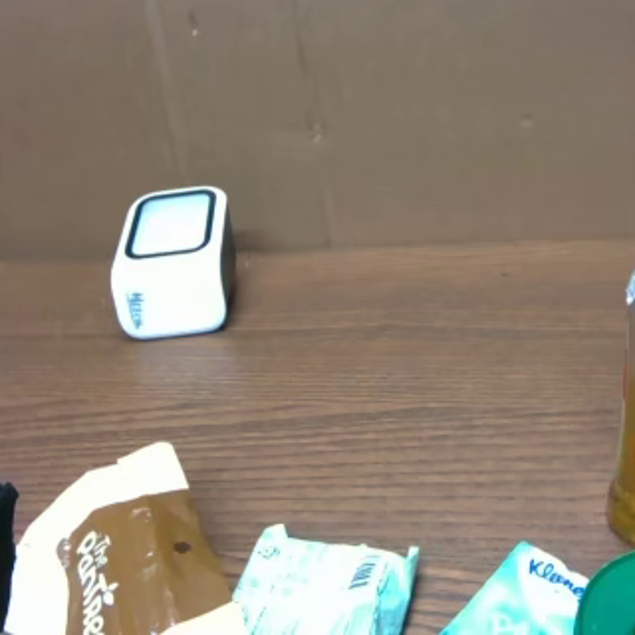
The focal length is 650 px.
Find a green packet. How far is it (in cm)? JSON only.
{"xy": [318, 588], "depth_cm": 27.1}
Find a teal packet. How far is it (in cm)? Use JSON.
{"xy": [524, 604], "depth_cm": 24.6}
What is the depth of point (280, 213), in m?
0.650
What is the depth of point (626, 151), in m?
0.558
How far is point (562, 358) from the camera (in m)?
0.434
